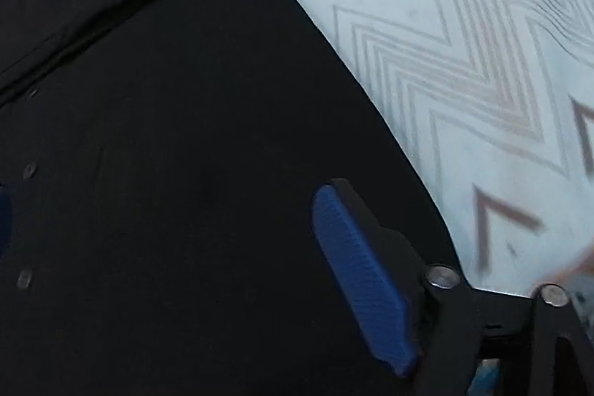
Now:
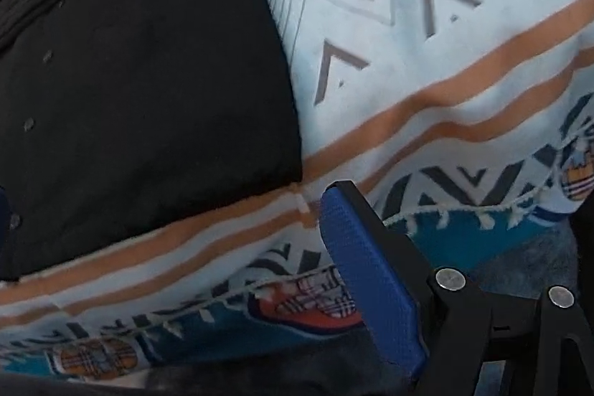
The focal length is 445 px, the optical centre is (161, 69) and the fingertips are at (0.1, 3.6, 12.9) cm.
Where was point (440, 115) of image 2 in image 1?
out of view
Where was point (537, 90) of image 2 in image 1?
out of view
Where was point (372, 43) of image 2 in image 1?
[548, 199]
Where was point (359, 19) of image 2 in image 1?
[521, 163]
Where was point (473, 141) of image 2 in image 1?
out of view
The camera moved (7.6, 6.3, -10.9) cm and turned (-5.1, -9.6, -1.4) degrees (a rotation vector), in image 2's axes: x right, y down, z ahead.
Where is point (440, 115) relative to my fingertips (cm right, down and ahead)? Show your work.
Match in image 1: out of view, so can't triangulate
Depth ≈ 19.1 cm
Right of the camera ≈ 14.1 cm
Down from the camera ≈ 2.3 cm
From the fingertips = (right, down, depth) − fingertips = (14.1, 2.3, 19.1) − (0.1, 3.6, 12.9) = (14.0, -1.3, 6.2) cm
If I closed now, would that point be between the fingertips? no
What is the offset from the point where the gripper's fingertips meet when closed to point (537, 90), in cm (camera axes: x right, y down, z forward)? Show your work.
Match in image 1: out of view, so can't triangulate
Depth ≈ 16.9 cm
Right of the camera ≈ 19.6 cm
Down from the camera ≈ 1.1 cm
From the fingertips = (right, down, depth) − fingertips = (19.6, 1.1, 16.9) − (0.1, 3.6, 12.9) = (19.5, -2.5, 4.0) cm
If I closed now, would that point be between the fingertips? no
